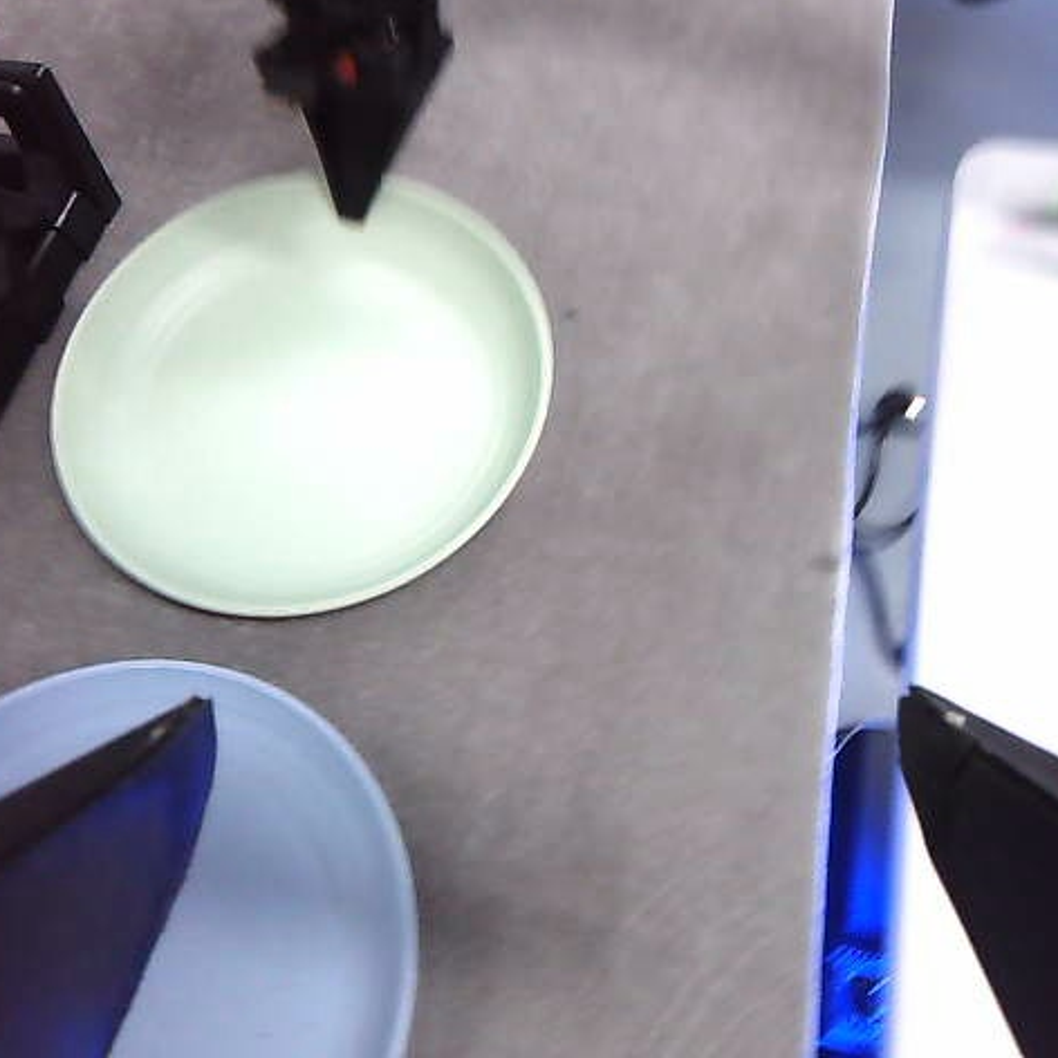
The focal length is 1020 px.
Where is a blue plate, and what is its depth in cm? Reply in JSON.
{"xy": [285, 956], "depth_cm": 33.5}
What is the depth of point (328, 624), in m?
0.392
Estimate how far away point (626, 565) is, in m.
0.397
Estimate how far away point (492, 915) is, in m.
0.339
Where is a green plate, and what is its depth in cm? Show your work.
Pixel: (301, 397)
Edge pixels: (54, 395), (548, 395)
Span in the image = 548 - 54 = 494 px
Actual span: about 20.8 cm
Depth = focal length * actual span / span in the image = 1020 * 20.8 / 494 = 42.9 cm
